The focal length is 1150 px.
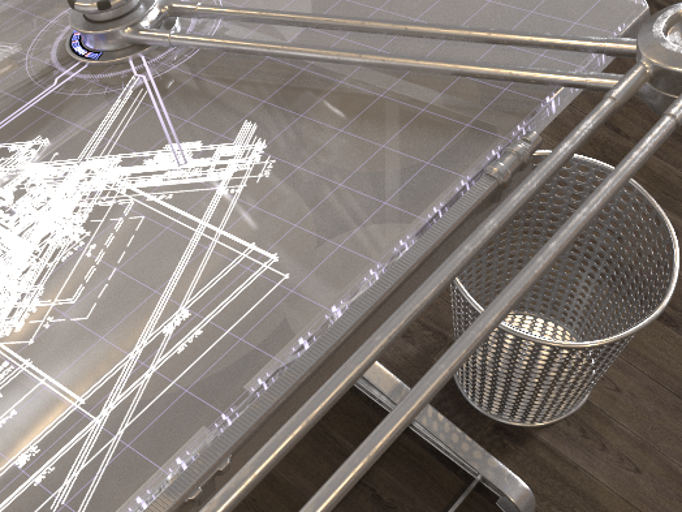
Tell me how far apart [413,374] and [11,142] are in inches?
36.0

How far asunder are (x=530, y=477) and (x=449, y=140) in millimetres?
922

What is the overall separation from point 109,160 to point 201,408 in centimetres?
38

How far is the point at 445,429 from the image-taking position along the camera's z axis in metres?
1.82

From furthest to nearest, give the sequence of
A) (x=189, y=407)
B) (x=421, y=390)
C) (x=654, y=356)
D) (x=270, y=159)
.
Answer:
1. (x=654, y=356)
2. (x=270, y=159)
3. (x=189, y=407)
4. (x=421, y=390)

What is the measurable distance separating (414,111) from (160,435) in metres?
0.43

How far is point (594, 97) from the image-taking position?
2358 mm

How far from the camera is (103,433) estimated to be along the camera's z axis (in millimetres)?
936

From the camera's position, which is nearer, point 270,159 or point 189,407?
point 189,407

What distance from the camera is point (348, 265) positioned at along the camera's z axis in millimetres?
1014

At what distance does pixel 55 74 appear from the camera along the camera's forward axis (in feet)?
4.48

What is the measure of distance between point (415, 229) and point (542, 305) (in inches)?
42.8

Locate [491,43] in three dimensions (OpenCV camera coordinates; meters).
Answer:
(0.16, -0.22, 1.18)

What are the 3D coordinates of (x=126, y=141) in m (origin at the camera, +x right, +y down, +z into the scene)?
(-0.23, -0.12, 1.23)

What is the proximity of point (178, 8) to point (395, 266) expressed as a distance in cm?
53

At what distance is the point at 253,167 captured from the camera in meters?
1.15

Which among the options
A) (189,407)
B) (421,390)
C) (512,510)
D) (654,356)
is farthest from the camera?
(654,356)

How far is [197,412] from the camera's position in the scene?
93 centimetres

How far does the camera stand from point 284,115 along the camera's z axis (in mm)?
1201

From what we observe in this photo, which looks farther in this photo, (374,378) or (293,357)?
(374,378)

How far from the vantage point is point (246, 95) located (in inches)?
48.9

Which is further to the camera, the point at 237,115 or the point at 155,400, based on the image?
the point at 237,115

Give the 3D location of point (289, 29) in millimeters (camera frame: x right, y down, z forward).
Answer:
(-59, -261, 1323)
